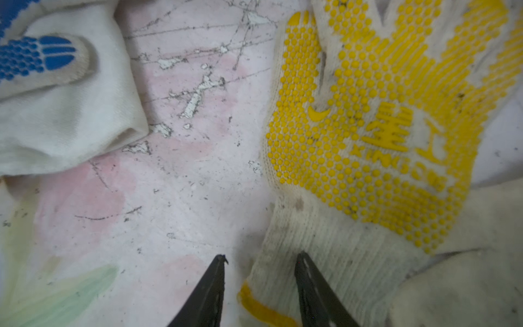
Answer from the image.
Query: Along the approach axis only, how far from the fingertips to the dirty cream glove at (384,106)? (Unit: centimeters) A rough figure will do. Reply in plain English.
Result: Counting only the direction the gripper points, the dirty cream glove at (384,106) is ahead of the jaw tips by 3 cm.
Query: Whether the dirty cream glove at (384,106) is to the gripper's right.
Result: yes
